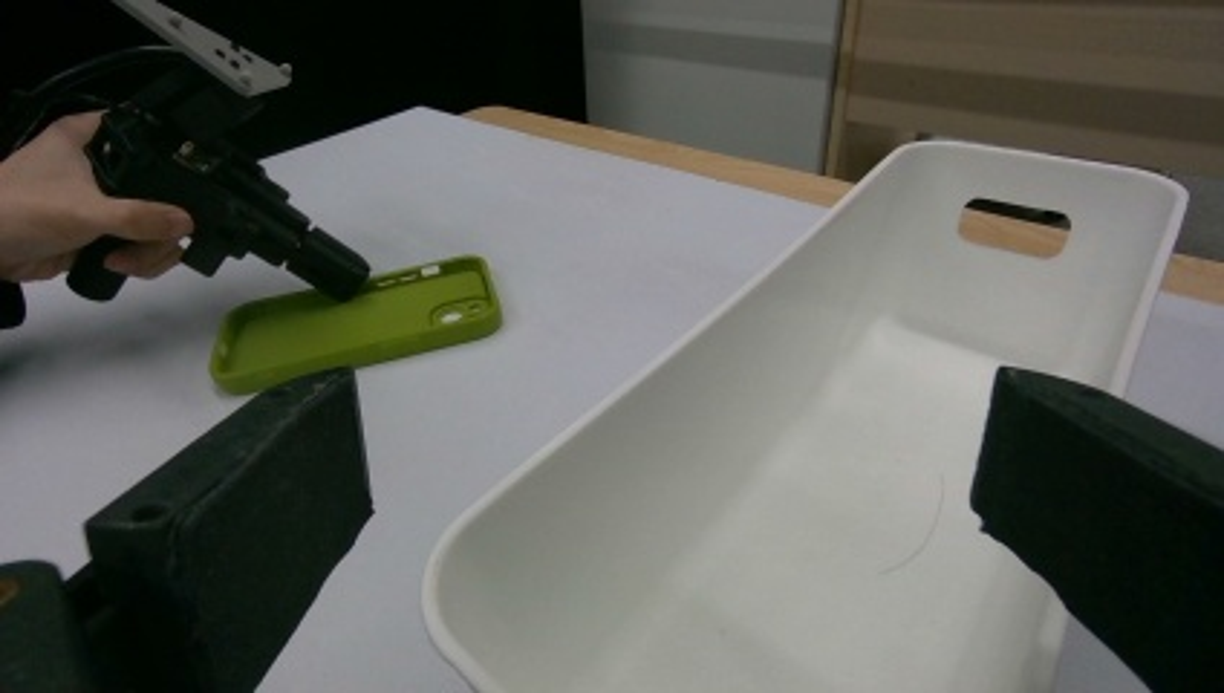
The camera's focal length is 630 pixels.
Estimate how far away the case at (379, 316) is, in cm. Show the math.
Physical size ≈ 15.2 cm
Edges: (213, 356), (494, 290)
Size in pixels = √((494 - 213)² + (356 - 290)²) = 289 px
Depth = focal length · physical size / size in pixels = 630 · 15.2 / 289 = 33.1 cm
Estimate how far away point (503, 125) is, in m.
0.709
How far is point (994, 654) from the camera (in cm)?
18.5
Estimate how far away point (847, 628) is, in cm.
19.5
